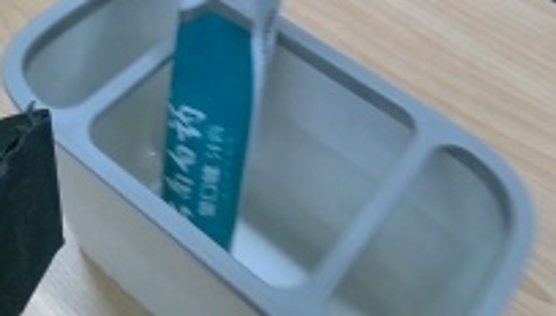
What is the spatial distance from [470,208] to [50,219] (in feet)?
0.42

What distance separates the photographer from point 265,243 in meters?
0.27

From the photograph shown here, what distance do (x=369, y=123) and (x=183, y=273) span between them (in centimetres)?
7.4

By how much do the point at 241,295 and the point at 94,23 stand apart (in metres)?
0.11

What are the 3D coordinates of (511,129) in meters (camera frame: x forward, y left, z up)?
(0.317, -0.123, 0.016)

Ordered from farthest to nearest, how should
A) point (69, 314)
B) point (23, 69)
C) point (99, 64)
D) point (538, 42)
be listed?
point (538, 42) → point (69, 314) → point (99, 64) → point (23, 69)

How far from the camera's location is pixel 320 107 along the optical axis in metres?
0.20

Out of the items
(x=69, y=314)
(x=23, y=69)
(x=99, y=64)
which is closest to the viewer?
(x=23, y=69)

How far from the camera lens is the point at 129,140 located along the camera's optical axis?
0.606 ft

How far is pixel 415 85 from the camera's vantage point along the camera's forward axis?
1.070 feet

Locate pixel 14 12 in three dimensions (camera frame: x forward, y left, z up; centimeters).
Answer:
(32.0, 14.7, 8.1)

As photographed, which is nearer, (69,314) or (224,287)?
(224,287)

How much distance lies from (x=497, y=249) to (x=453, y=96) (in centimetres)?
17.1

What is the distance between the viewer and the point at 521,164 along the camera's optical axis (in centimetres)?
30.7

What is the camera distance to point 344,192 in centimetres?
22.2

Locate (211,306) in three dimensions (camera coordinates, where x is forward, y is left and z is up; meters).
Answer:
(0.169, 0.019, -0.041)

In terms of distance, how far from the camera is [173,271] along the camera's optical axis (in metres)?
0.17

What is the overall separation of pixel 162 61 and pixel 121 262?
7.8cm

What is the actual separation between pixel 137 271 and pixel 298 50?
0.09 m

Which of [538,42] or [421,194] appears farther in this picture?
[538,42]

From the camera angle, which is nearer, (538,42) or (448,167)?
(448,167)

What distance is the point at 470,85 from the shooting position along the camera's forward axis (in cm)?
33.0

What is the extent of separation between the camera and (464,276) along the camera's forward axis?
19.3 cm
